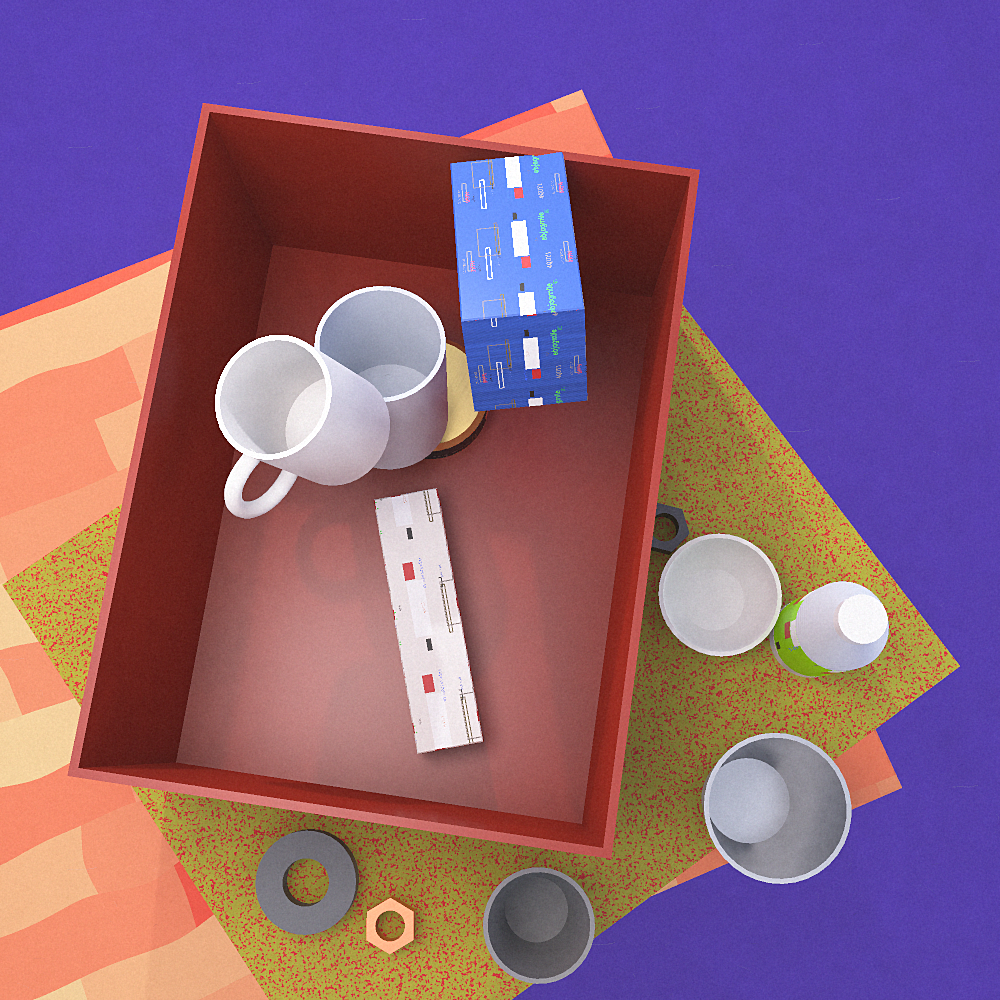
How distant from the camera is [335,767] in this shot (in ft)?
3.087

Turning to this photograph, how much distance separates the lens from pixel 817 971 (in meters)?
1.772

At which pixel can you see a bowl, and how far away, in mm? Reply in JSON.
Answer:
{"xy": [720, 595], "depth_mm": 960}

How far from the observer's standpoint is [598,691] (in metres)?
0.949

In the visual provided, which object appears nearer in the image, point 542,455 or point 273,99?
point 542,455

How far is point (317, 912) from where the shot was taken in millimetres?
908

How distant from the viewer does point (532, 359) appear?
0.757 m

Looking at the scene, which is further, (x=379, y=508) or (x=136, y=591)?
(x=379, y=508)

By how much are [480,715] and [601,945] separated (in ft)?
3.133

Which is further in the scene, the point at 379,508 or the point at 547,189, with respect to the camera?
the point at 379,508

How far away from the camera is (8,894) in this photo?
93.0 centimetres

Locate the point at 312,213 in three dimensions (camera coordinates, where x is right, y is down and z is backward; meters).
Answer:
(-0.132, -0.201, -0.936)

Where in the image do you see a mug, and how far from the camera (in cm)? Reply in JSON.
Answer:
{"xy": [394, 363], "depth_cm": 95.1}

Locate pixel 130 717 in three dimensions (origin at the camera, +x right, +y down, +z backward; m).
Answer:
(-0.226, 0.133, -0.815)

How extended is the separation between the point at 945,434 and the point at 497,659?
1162 mm

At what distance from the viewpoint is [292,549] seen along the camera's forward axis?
969mm

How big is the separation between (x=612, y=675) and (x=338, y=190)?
0.367 metres

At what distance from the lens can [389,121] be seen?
199.4cm

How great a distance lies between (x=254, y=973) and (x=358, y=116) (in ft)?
4.611
